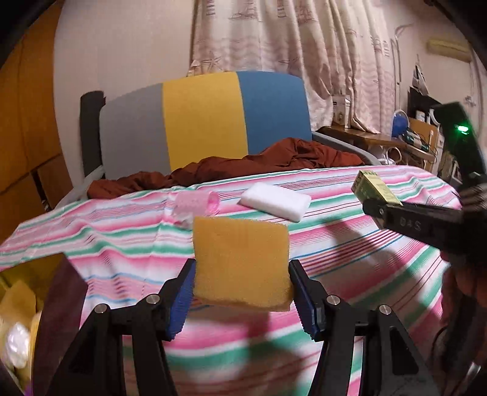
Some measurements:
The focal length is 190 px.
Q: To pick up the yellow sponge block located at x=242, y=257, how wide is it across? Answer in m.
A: 0.056 m
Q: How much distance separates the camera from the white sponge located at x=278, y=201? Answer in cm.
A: 26.3 cm
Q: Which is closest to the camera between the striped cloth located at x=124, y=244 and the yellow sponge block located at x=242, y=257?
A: The yellow sponge block
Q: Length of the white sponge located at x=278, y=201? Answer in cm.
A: 9.5 cm
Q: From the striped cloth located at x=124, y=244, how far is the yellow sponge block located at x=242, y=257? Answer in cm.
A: 19.4 cm
